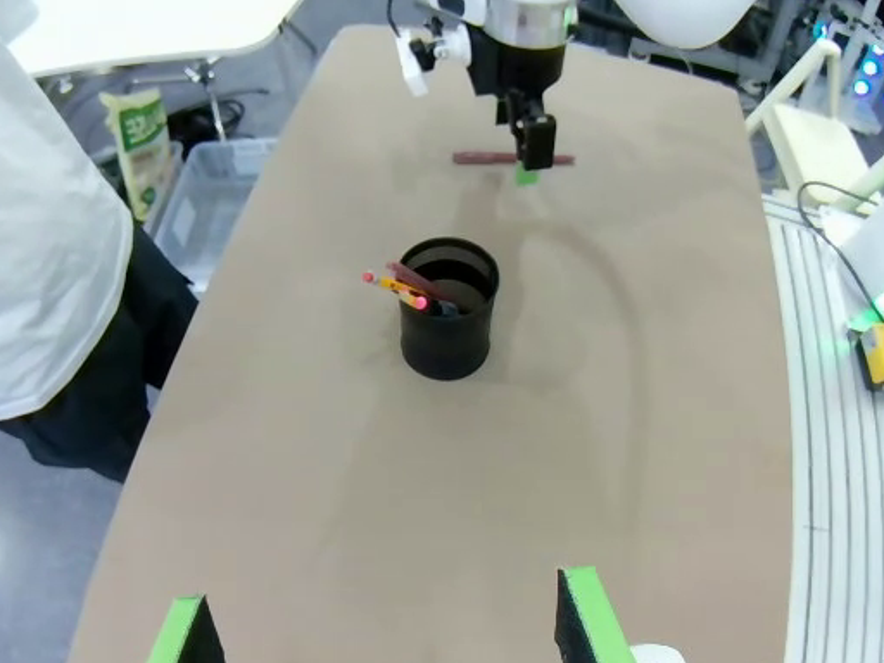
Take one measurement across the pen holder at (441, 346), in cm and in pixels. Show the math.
Actual size ≈ 12.2 cm
Edge pixels: (449, 239), (449, 378)
Size in pixels = 378 - 239 = 139 px
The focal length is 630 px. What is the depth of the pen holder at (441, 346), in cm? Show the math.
Depth = focal length · actual size / size in pixels = 630 · 12.2 / 139 = 55.3 cm
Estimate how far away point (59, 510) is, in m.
1.556
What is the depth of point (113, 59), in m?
0.860
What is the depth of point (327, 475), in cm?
52.9
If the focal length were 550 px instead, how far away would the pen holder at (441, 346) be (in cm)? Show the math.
Depth = focal length · actual size / size in pixels = 550 · 12.2 / 139 = 48.3 cm
